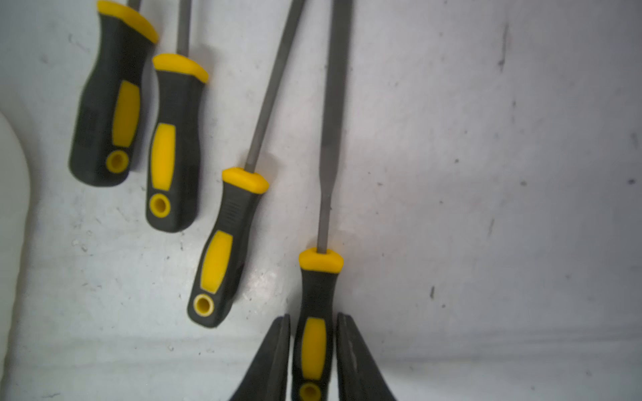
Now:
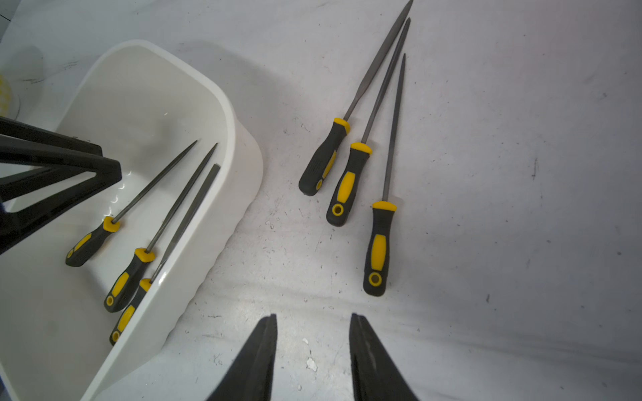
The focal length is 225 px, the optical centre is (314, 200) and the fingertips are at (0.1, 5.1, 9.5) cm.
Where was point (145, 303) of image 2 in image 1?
out of view
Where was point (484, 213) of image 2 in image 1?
[420, 153]
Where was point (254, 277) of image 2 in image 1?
[87, 331]
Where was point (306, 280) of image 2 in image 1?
[164, 320]
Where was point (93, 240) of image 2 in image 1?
out of view
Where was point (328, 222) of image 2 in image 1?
[154, 228]
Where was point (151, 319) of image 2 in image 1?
out of view
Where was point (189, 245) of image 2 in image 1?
out of view
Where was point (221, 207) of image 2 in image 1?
out of view
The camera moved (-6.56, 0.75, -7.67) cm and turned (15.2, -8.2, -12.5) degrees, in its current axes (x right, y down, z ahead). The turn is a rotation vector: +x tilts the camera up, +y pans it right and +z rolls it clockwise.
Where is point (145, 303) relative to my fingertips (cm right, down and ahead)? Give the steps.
Match in image 1: out of view, so can't triangulate
Depth by eye ≈ 13.7 cm
Right of the camera ≈ -10.3 cm
Down from the camera ≈ 5.9 cm
Offset = (right, down, depth) − fingertips = (-10.3, 5.9, 13.7) − (0.1, 5.1, 9.5) = (-10.4, 0.8, 4.2) cm
Between the fingers? no
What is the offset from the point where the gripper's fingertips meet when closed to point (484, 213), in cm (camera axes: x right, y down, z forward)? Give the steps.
Match in image 1: (420, 153)
Lens distortion: small, but non-square pixels can throw off triangulation
Depth by eye ≈ 15.6 cm
Right of the camera = (x − centre x) × depth ÷ focal length = (484 − 314) × 15.6 ÷ 225 = 11.8 cm
Down from the camera = (y − centre y) × depth ÷ focal length = (213 − 200) × 15.6 ÷ 225 = 0.9 cm
Offset = (right, down, depth) − fingertips = (11.8, 0.9, 15.6) − (0.1, 5.1, 9.5) = (11.7, -4.2, 6.1) cm
Between the fingers? no
